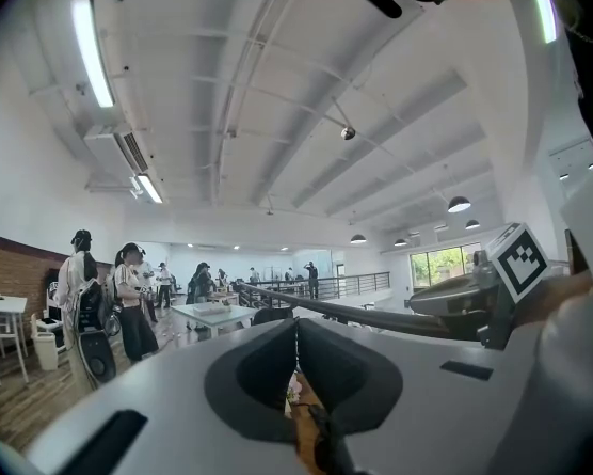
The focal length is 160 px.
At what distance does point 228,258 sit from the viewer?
4742 millimetres

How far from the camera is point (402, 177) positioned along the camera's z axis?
3.344 meters

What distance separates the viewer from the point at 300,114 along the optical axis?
2.042 metres

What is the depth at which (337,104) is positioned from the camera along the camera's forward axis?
1.667 meters

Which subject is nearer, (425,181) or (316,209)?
(425,181)

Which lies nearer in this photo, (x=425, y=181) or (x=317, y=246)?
(x=425, y=181)

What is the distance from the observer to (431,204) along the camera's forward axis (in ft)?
14.864

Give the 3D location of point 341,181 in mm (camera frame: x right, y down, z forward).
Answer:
(1155, -1418, 3926)

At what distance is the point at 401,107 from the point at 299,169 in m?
2.257

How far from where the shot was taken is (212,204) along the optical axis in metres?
4.008

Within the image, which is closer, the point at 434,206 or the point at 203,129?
the point at 203,129

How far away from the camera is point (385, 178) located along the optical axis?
12.340 feet

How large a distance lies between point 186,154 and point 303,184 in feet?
8.946

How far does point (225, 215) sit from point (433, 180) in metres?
5.627

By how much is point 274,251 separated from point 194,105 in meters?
4.296

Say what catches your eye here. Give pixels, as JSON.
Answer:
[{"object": "umbrella", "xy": [323, 439]}]

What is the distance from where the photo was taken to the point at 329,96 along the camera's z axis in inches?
67.64

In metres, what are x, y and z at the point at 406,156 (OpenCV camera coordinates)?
(2.307, -1.707, 2.804)
